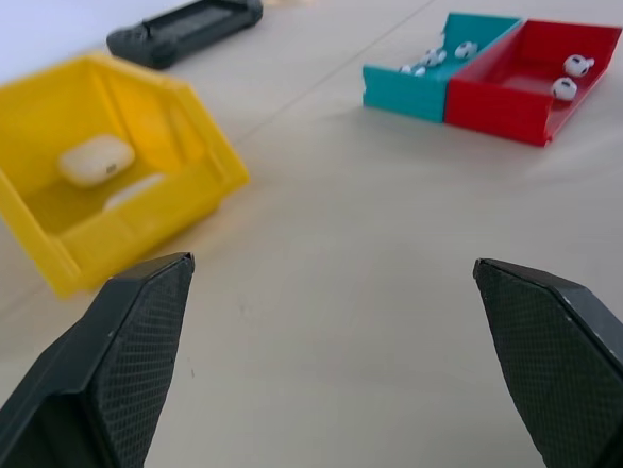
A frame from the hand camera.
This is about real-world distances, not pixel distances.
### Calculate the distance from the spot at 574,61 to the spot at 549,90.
3.8 cm

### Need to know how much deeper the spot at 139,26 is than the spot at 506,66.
17.8 cm

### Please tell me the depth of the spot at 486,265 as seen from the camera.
9.8 cm

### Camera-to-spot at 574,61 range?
38.2 cm

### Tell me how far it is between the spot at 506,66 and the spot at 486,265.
39.1 cm

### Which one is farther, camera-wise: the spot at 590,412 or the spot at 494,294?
the spot at 494,294

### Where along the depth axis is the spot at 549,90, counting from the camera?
37.9 cm

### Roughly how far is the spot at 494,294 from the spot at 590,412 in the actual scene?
3.3 cm

